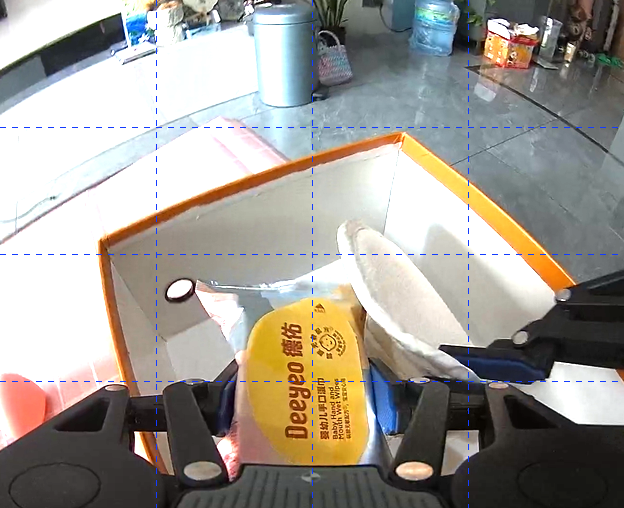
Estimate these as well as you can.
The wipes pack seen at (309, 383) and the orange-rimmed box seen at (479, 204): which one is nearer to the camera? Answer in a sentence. In the comparison between the wipes pack seen at (309, 383) and the orange-rimmed box seen at (479, 204), the closer to the camera is the wipes pack.
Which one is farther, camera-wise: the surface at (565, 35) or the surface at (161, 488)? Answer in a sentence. From the camera's viewpoint, the farther of the surface at (565, 35) and the surface at (161, 488) is the surface at (565, 35).
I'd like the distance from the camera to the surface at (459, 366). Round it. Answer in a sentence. The surface at (459, 366) lies at roughly 14 centimetres from the camera.
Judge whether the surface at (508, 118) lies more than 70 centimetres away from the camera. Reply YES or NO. YES.
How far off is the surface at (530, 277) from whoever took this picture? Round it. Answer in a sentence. The surface at (530, 277) appears at a camera distance of 19 centimetres.
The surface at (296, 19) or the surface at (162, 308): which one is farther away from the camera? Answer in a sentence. Between the surface at (296, 19) and the surface at (162, 308), the one lying at greater depth is the surface at (296, 19).
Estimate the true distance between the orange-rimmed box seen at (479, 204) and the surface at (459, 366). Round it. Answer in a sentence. The orange-rimmed box seen at (479, 204) and the surface at (459, 366) sit about 11 centimetres from each other.
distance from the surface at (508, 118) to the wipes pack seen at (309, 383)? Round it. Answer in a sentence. The surface at (508, 118) and the wipes pack seen at (309, 383) are 162 centimetres apart.
